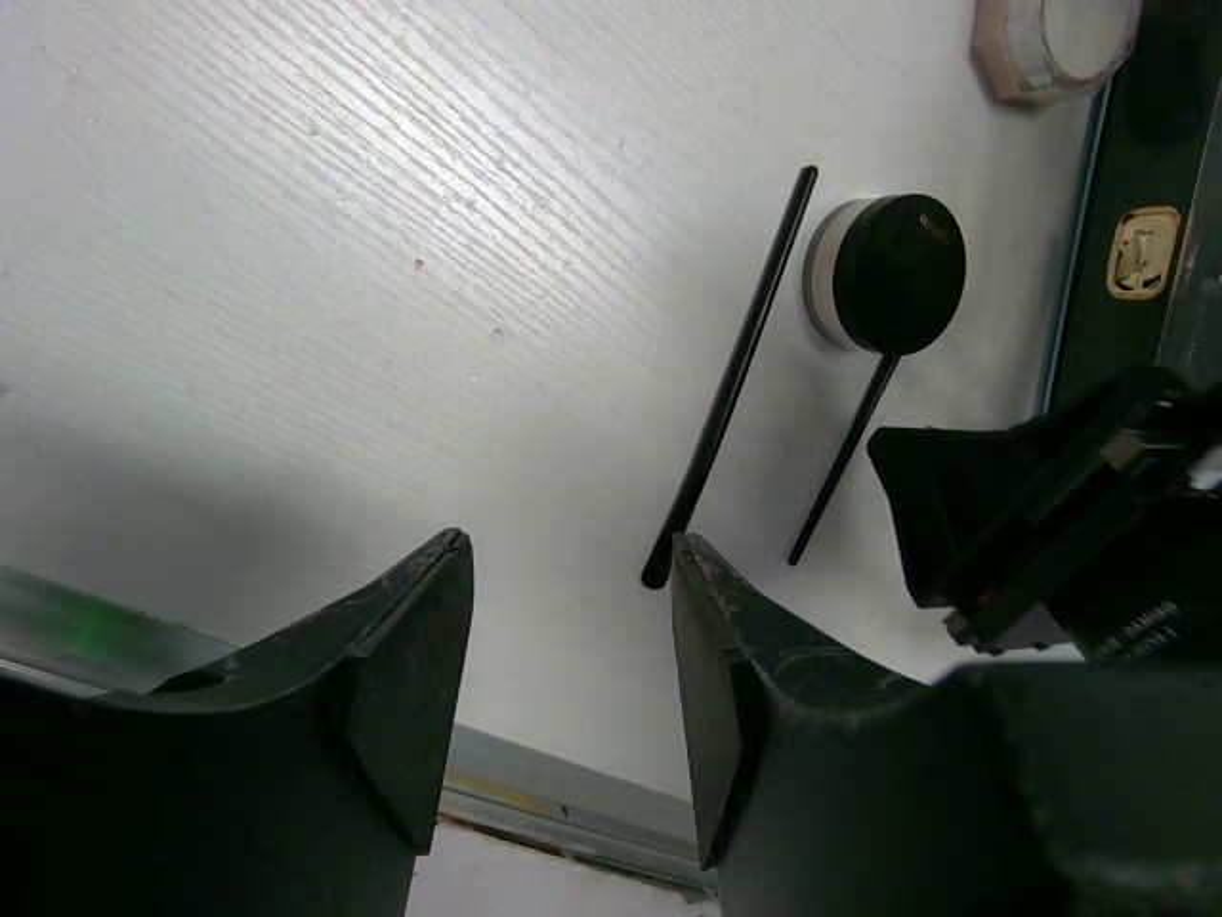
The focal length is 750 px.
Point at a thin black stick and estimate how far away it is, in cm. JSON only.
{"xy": [655, 572], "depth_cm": 30.5}
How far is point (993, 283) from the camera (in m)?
0.349
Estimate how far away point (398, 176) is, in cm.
23.0
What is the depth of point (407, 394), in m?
0.247
